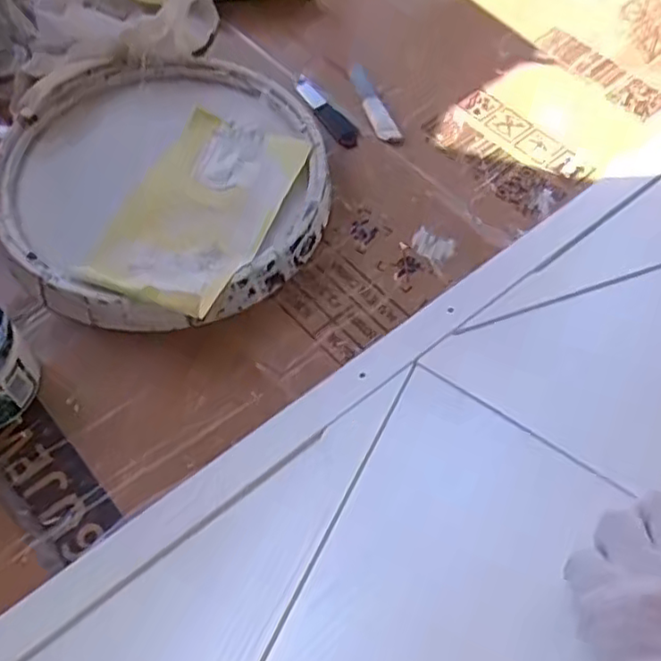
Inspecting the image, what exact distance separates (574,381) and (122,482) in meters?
0.366

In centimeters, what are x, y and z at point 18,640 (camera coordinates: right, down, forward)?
(-19.5, 19.4, 42.1)

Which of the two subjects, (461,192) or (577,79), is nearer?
(461,192)

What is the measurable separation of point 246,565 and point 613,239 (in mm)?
424

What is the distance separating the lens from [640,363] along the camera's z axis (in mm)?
538

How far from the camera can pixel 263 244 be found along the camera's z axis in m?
0.596

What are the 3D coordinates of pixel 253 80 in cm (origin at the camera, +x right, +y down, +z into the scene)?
(-8.0, -25.8, 69.6)

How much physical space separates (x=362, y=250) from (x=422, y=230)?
61mm

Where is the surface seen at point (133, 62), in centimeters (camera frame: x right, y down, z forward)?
(-20.2, -27.6, 69.2)

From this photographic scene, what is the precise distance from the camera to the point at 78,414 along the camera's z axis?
0.525 m

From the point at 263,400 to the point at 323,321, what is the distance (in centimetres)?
9.0

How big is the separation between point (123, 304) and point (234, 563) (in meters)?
0.224

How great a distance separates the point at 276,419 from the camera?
50.8 cm

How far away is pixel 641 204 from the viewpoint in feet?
1.962

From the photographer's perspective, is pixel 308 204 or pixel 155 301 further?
pixel 308 204

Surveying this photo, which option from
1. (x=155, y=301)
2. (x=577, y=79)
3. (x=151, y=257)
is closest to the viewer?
(x=155, y=301)

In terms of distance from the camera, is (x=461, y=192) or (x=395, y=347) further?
(x=461, y=192)

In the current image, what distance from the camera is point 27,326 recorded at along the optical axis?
22.59 inches

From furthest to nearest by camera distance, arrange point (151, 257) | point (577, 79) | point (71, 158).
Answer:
1. point (577, 79)
2. point (71, 158)
3. point (151, 257)

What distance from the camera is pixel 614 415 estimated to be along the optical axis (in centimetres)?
55.8

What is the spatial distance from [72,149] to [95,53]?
107 mm

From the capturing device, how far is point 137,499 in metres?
0.489

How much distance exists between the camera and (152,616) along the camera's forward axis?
43.9cm
